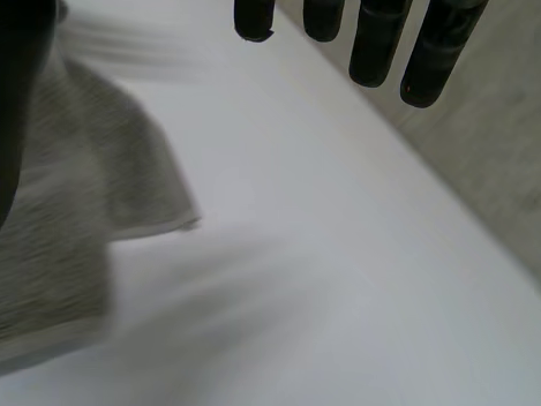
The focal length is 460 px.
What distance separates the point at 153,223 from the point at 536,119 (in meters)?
0.52

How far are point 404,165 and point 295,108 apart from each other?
18.4 cm

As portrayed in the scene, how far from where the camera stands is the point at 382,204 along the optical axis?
22.66 inches

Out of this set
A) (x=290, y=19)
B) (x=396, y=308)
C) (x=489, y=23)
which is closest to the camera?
(x=396, y=308)

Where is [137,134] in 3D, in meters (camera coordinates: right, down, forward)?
(-0.129, -0.067, 0.432)

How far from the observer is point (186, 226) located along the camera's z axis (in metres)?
0.39

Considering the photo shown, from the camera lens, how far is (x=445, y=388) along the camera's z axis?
0.43 metres

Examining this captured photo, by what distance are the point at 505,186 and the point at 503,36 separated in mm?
202

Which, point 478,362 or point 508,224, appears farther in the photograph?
point 508,224

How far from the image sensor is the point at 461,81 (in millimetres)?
667

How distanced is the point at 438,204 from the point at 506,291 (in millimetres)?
138

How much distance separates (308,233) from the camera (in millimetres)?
465

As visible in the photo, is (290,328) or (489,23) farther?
(489,23)

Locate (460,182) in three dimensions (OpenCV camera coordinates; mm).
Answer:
(278, -30, 688)

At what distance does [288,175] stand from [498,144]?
1.078 feet

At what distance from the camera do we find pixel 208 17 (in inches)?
26.33

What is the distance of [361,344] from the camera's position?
1.336 ft

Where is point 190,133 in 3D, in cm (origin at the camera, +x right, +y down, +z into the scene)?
(-8.4, -7.3, 47.3)

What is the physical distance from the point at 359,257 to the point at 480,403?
6.79 inches

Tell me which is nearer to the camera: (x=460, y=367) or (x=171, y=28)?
(x=460, y=367)

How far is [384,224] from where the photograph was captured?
55.1 cm

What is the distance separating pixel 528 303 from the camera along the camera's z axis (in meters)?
0.60

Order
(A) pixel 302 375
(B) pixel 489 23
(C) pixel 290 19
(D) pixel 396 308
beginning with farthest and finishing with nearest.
(C) pixel 290 19 → (B) pixel 489 23 → (D) pixel 396 308 → (A) pixel 302 375
